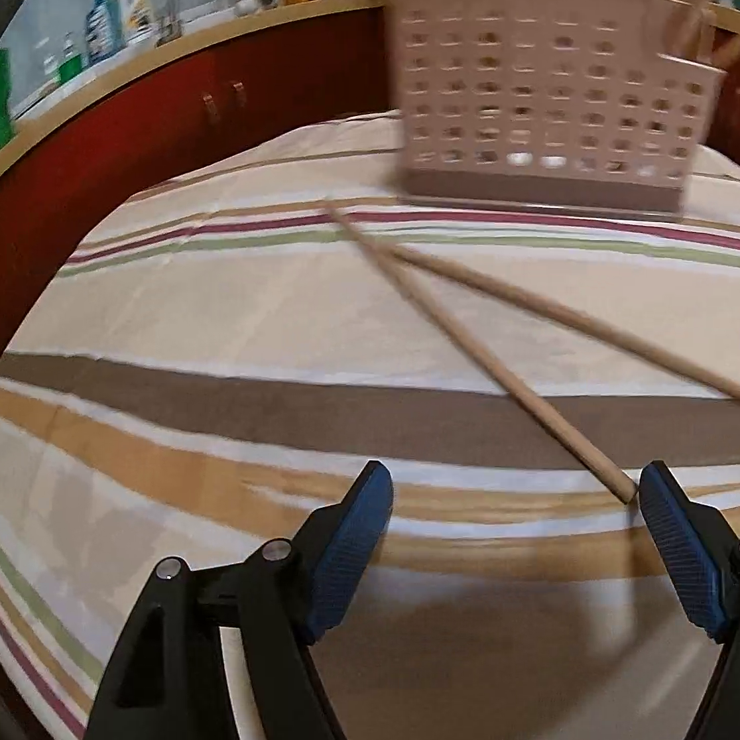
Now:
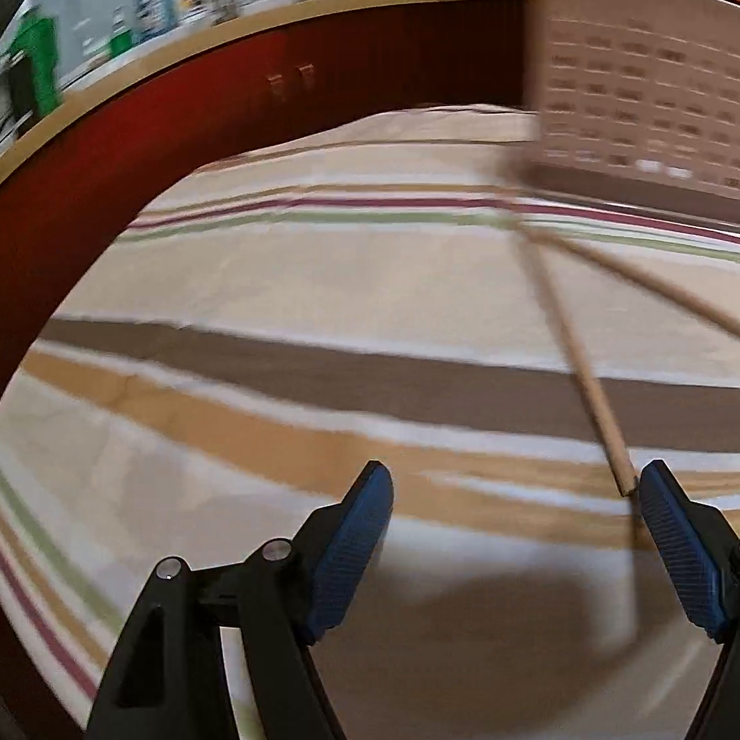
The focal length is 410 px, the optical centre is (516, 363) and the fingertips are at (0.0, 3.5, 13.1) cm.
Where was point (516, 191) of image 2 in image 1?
[392, 200]
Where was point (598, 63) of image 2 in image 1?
[451, 60]
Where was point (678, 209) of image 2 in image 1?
[558, 200]
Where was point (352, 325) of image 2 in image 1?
[218, 351]
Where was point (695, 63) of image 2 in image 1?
[558, 43]
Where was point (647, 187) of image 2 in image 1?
[519, 181]
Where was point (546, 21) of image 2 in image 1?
[398, 25]
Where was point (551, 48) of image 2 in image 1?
[404, 52]
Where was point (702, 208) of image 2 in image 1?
[587, 197]
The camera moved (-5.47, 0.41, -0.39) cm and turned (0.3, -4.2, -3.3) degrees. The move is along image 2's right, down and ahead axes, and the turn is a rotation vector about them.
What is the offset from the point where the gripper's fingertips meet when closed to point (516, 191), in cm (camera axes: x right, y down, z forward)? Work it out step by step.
Same point in image 1: (392, 200)
Lens distortion: too large to triangulate
Estimated depth ~ 24.4 cm
Right of the camera ~ 0.0 cm
Down from the camera ~ -10.9 cm
Offset = (right, down, depth) - fingertips = (0.0, -10.9, 24.4) - (0.0, 3.5, 13.1) = (0.0, -14.4, 11.3) cm
Between the fingers? no
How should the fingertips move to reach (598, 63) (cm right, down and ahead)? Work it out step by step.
Same point in image 1: (451, 60)
Lens distortion: too large to triangulate
Estimated depth ~ 17.2 cm
Right of the camera ~ 4.3 cm
Down from the camera ~ -16.0 cm
Offset = (right, down, depth) - fingertips = (4.3, -16.0, 17.2) - (0.0, 3.5, 13.1) = (4.3, -19.5, 4.1) cm
Between the fingers? no
